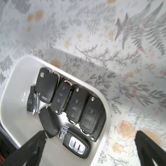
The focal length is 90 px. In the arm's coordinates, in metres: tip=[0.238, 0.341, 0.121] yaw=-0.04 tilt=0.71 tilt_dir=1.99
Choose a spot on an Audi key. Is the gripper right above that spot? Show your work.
Audi key: pixel (74, 143)
Going straight down, the gripper lands at: (106, 119)
Offset right in the image: about -0.071 m
Offset up in the image: about -0.054 m
Image right, in the arm's axes = (cos(yaw), sin(yaw)) = (cos(-0.04), sin(-0.04)) = (0.999, -0.040)
Image up, in the arm's axes = (-sin(yaw), cos(yaw)) = (0.040, 0.999)
Move = offset right * image right + offset up * image up = -0.071 * (0.999, -0.040) + (-0.054) * (0.040, 0.999) = (-0.073, -0.051) m
Target = tip + move = (0.238, 0.341) + (-0.073, -0.051) = (0.165, 0.290) m
Distance to move = sqrt((-0.073)^2 + (-0.051)^2) = 0.089 m
Lined up (within 0.02 m)? 0.089 >= 0.02, so no
